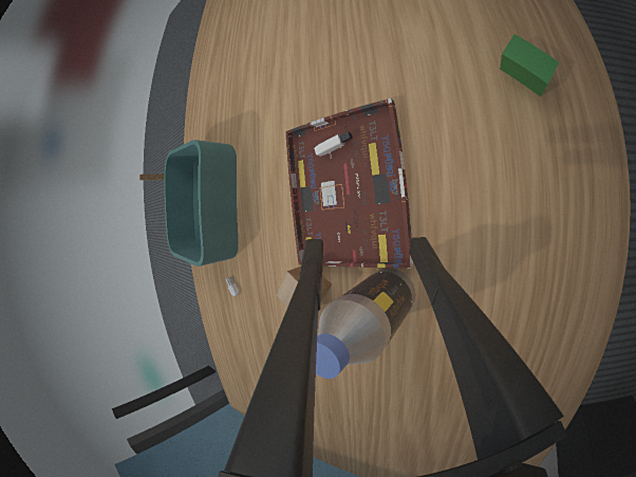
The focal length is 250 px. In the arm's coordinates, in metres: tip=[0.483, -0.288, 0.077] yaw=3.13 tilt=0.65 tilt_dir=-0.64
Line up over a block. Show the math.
Block: at (527, 65)
Where the gripper would land if it went straight down: (418, 222)
Offset right in the image ≈ 0.118 m
Offset up in the image ≈ 0.147 m
Image right, in the arm's axes = (cos(yaw), sin(yaw)) = (cos(3.13), sin(3.13)) = (-1.000, 0.012)
Image up, in the arm's axes = (-sin(yaw), cos(yaw)) = (-0.012, -1.000)
Move = offset right * image right + offset up * image up = 0.118 * (-1.000, 0.012) + 0.147 * (-0.012, -1.000) = (-0.120, -0.146) m
Goal = tip + move = (0.483, -0.288) + (-0.120, -0.146) = (0.363, -0.434) m
Distance to move = sqrt((-0.120)^2 + (-0.146)^2) = 0.189 m
Lined up before the move (within 0.02 m)? 0.189 >= 0.02, so no
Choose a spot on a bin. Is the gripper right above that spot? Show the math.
Bin: at (210, 202)
Where the gripper would land if it went straight down: (418, 222)
Offset right in the image ≈ -0.291 m
Offset up in the image ≈ 0.023 m
Image right, in the arm's axes = (cos(yaw), sin(yaw)) = (cos(3.13), sin(3.13)) = (-1.000, 0.012)
Image up, in the arm's axes = (-sin(yaw), cos(yaw)) = (-0.012, -1.000)
Move = offset right * image right + offset up * image up = -0.291 * (-1.000, 0.012) + 0.023 * (-0.012, -1.000) = (0.291, -0.026) m
Goal = tip + move = (0.483, -0.288) + (0.291, -0.026) = (0.774, -0.314) m
Distance to move = sqrt(0.291^2 + (-0.026)^2) = 0.292 m
Lined up (within 0.02 m)? 0.292 >= 0.02, so no
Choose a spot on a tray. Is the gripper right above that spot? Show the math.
Tray: at (352, 188)
Where the gripper would land if it went straight down: (418, 222)
Offset right in the image ≈ -0.074 m
Offset up in the image ≈ 0.035 m
Image right, in the arm's axes = (cos(yaw), sin(yaw)) = (cos(3.13), sin(3.13)) = (-1.000, 0.012)
Image up, in the arm's axes = (-sin(yaw), cos(yaw)) = (-0.012, -1.000)
Move = offset right * image right + offset up * image up = -0.074 * (-1.000, 0.012) + 0.035 * (-0.012, -1.000) = (0.074, -0.036) m
Goal = tip + move = (0.483, -0.288) + (0.074, -0.036) = (0.557, -0.324) m
Distance to move = sqrt(0.074^2 + (-0.036)^2) = 0.082 m
Lined up (within 0.02 m)? 0.082 >= 0.02, so no
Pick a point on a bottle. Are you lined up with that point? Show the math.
Bottle: at (362, 320)
Where the gripper would land if it went straight down: (418, 222)
Offset right in the image ≈ -0.013 m
Offset up in the image ≈ -0.060 m
Image right, in the arm's axes = (cos(yaw), sin(yaw)) = (cos(3.13), sin(3.13)) = (-1.000, 0.012)
Image up, in the arm's axes = (-sin(yaw), cos(yaw)) = (-0.012, -1.000)
Move = offset right * image right + offset up * image up = -0.013 * (-1.000, 0.012) + (-0.060) * (-0.012, -1.000) = (0.014, 0.060) m
Goal = tip + move = (0.483, -0.288) + (0.014, 0.060) = (0.497, -0.228) m
Distance to move = sqrt(0.014^2 + 0.060^2) = 0.062 m
Lined up (within 0.02 m)? 0.062 >= 0.02, so no
